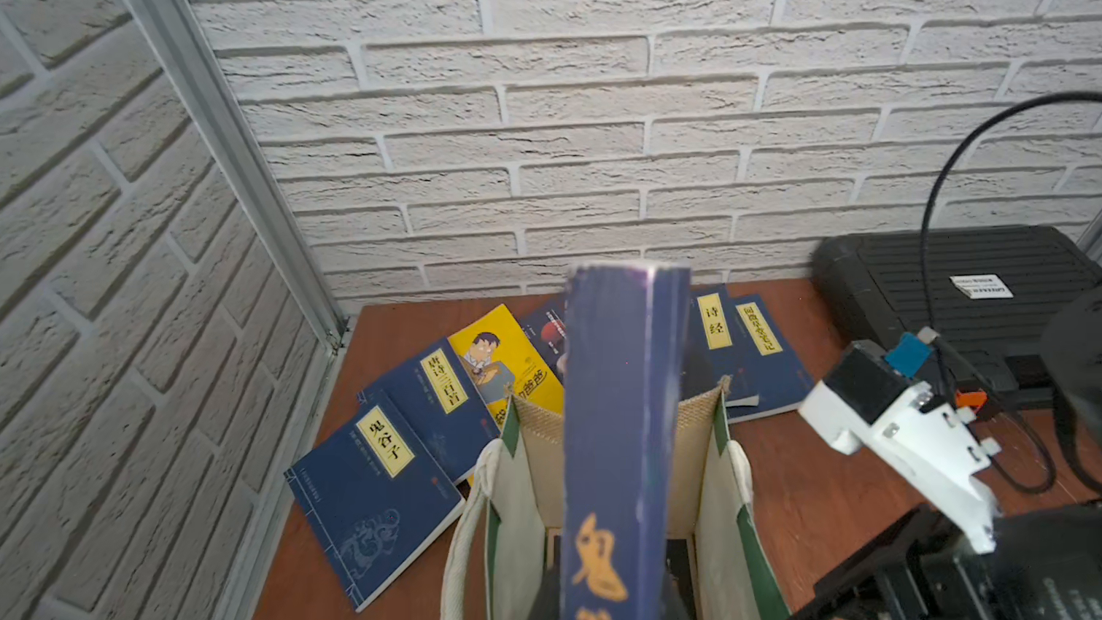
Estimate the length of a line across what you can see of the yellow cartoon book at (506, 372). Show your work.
True size ≈ 8.5 cm
Edges: (478, 391), (538, 353)
Apparent size = √((538 − 478)² + (391 − 353)²) = 71 px
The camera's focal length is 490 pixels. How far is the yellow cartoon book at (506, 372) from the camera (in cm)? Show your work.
Distance from the camera = focal length × true size / apparent size = 490 × 8.5 / 71 = 58.7 cm
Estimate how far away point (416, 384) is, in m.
0.611
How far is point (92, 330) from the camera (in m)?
0.381
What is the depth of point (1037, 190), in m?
0.706
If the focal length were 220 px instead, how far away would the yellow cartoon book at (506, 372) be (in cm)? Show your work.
Distance from the camera = focal length × true size / apparent size = 220 × 8.5 / 71 = 26.3 cm
